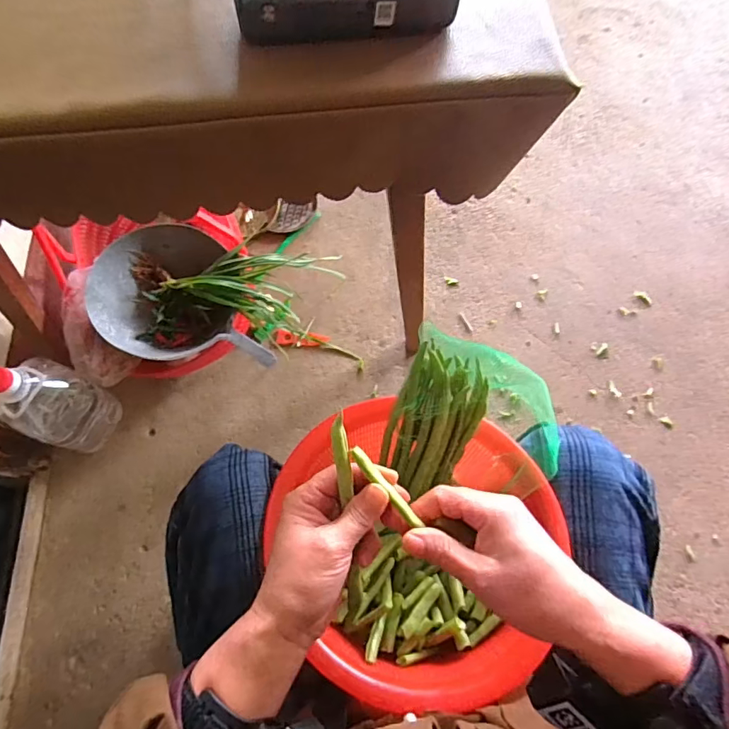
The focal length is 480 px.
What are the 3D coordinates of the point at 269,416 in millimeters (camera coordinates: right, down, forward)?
(-182, 99, 878)

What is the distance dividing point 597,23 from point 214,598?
1.470m

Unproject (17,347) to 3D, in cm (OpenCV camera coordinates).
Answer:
(-56.0, -2.6, 71.7)

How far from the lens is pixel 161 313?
73.0cm

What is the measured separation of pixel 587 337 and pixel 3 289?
38.05 inches

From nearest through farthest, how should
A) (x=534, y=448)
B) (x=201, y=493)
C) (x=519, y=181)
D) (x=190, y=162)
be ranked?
(x=190, y=162) → (x=201, y=493) → (x=534, y=448) → (x=519, y=181)

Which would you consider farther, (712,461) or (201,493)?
(712,461)

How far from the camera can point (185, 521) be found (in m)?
0.420

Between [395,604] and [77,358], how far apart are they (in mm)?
602

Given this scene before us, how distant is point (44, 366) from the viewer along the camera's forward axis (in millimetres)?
680

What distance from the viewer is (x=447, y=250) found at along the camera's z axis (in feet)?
3.241

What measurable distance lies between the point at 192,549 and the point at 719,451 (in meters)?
0.896

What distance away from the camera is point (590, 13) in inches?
48.62

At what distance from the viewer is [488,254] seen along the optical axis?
997 mm

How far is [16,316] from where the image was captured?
652mm

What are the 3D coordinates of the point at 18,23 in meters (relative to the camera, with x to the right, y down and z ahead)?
(-0.270, -0.264, 0.351)

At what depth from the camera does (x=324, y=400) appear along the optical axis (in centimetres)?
87.6

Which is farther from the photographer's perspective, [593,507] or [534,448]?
[534,448]

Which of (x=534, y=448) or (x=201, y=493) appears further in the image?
(x=534, y=448)

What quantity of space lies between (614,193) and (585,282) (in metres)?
0.226

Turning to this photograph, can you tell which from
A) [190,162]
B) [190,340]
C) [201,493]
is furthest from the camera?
[190,340]

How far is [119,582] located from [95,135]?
0.707 meters

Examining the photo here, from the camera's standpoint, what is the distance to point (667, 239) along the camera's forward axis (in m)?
1.014
